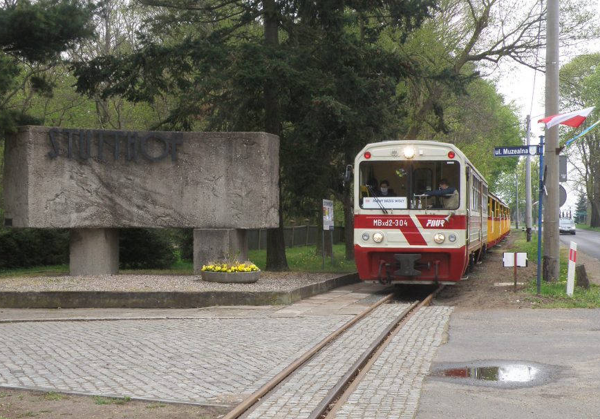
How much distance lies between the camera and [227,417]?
6.31 m

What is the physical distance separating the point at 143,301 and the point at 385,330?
572 centimetres

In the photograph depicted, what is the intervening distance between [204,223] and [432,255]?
574 cm

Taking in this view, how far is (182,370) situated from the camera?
336 inches

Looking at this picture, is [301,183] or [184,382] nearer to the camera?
[184,382]

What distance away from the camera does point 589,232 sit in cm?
7538

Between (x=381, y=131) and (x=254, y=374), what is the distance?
13614 millimetres

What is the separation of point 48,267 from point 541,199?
17141 mm

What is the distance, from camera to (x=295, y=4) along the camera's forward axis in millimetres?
21100

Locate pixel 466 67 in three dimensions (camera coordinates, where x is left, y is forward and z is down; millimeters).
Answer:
(-6756, 31083, -5760)

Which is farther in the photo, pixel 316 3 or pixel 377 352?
pixel 316 3

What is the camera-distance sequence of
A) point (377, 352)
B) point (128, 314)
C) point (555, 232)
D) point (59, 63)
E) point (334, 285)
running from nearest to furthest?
point (377, 352)
point (128, 314)
point (555, 232)
point (334, 285)
point (59, 63)

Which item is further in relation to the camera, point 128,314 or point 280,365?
point 128,314

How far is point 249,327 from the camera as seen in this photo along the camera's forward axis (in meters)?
12.0

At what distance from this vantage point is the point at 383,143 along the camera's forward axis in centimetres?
1672

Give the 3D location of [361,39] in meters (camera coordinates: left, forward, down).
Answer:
(-1.83, 22.65, -5.04)

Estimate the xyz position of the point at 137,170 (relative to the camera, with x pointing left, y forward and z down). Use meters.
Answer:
(3.91, 18.72, -0.95)

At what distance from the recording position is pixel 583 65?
28.9 m

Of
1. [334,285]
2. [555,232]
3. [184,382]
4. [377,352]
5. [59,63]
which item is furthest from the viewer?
[59,63]

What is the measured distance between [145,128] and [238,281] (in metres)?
18.6

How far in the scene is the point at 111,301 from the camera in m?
15.1

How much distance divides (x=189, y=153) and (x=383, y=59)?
5.72 metres

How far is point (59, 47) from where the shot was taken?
20.9 metres
